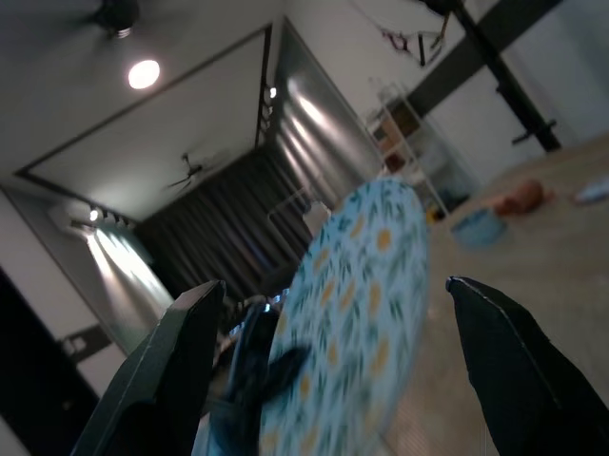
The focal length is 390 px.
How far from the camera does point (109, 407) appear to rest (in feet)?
0.211

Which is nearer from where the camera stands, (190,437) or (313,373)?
(190,437)

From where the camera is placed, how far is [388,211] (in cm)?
24.1

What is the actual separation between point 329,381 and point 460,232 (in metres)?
0.485

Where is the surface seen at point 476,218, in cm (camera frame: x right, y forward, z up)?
(28.5, 63.8, 0.7)

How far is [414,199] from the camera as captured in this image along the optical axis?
20.4cm

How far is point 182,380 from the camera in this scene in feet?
0.251

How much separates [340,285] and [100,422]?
206mm

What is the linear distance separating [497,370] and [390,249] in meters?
0.137

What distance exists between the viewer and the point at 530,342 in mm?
75

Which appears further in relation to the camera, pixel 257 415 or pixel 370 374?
pixel 257 415

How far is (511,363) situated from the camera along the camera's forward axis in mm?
78

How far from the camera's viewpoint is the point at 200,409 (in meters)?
0.086

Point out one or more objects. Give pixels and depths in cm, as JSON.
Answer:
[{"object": "plate", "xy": [366, 276], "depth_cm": 23.3}]

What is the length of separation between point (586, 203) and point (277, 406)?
1.549 ft

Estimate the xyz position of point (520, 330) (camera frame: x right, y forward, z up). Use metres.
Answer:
(0.044, 0.078, -0.022)

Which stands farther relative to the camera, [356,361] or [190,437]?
[356,361]

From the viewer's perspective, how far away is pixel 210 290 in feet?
0.324
